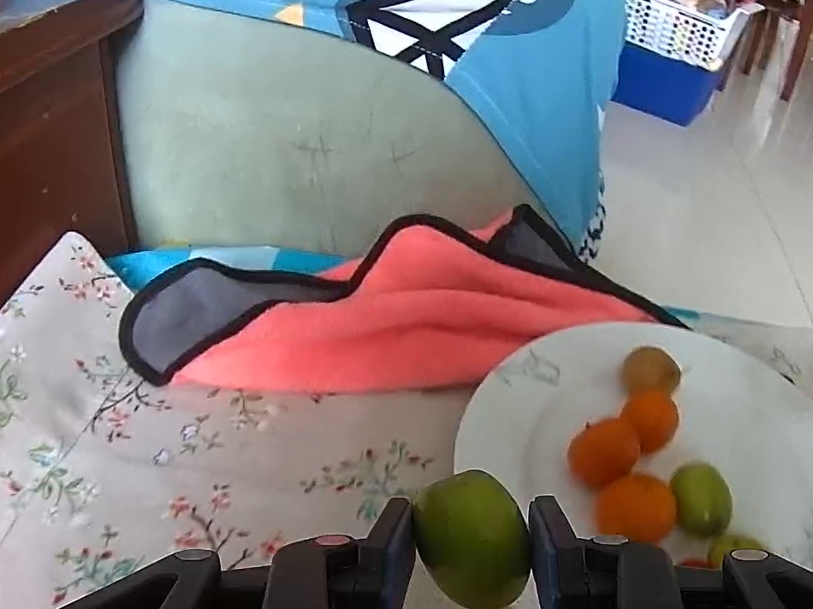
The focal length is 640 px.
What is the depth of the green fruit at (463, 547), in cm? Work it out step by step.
Actual span: about 2.4 cm
Opposite edges: (426, 566), (523, 518)
Apparent span = sqrt((523 - 426)^2 + (566 - 518)^2) = 108 px
Distance from the camera = focal length * actual span / apparent span = 640 * 2.4 / 108 = 14.2 cm
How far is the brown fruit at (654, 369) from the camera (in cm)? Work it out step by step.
Actual span: about 3.0 cm
Opposite edges: (620, 371), (679, 369)
Apparent span = sqrt((679 - 620)^2 + (371 - 369)^2) = 59 px
Distance from the camera = focal length * actual span / apparent span = 640 * 3.0 / 59 = 32.5 cm
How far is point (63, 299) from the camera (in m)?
0.291
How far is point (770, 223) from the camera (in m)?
1.283
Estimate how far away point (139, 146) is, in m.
0.372
